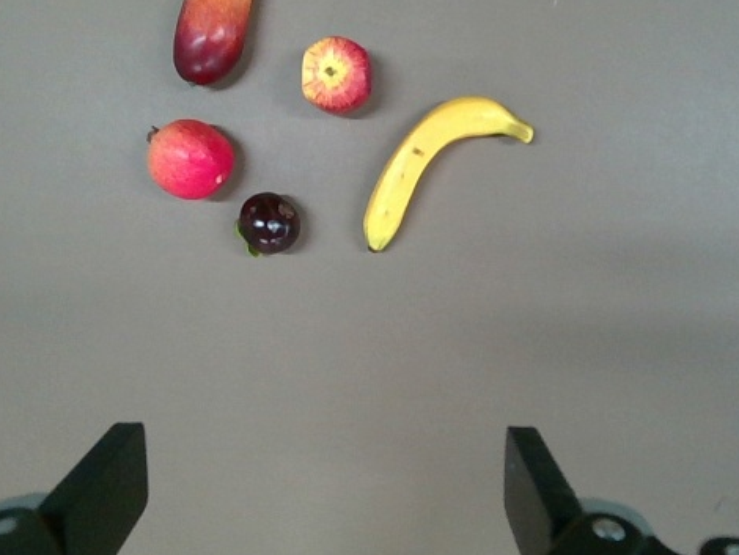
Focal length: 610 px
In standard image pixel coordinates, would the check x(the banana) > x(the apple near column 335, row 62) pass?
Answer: yes
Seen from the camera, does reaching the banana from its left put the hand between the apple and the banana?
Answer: yes
